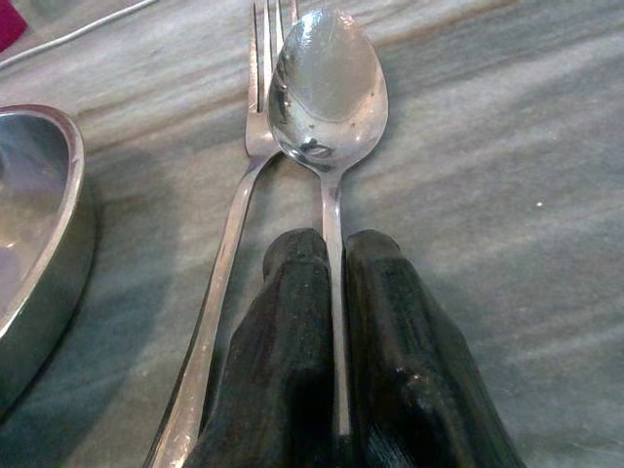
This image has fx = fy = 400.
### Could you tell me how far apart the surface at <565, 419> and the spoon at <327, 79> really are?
It's about 10.7 centimeters.

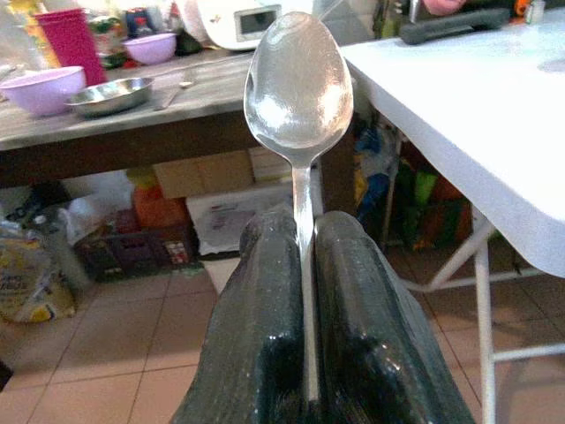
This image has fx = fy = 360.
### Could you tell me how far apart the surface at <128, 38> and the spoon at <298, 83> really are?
It's about 111.0 centimeters.

